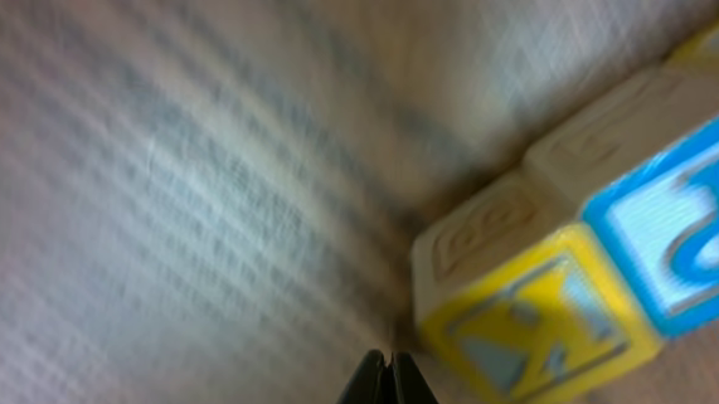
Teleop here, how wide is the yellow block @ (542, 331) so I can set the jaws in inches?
Probably around 1.2 inches.
